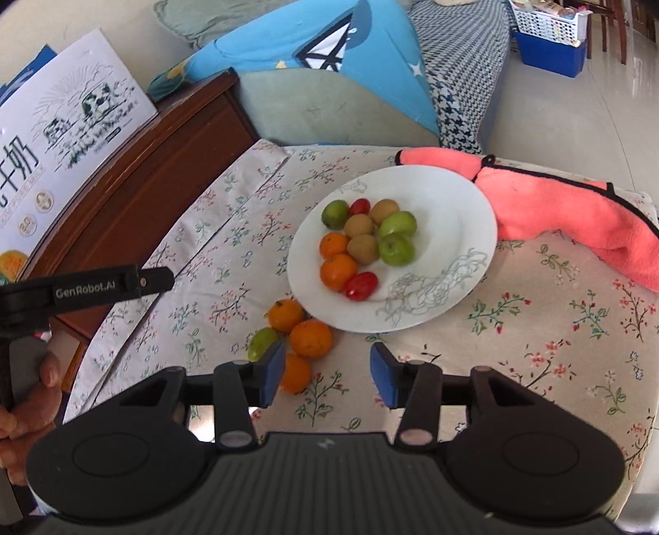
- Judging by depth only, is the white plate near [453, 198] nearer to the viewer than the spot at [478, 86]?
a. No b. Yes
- b
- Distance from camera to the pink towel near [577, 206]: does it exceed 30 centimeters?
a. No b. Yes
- a
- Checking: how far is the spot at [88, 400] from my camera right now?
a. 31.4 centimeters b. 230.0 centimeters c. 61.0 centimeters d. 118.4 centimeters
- a
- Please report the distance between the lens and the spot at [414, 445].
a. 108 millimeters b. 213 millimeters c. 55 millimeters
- c
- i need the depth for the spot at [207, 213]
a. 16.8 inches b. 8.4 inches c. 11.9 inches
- a
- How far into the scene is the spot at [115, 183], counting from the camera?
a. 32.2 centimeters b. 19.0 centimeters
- a
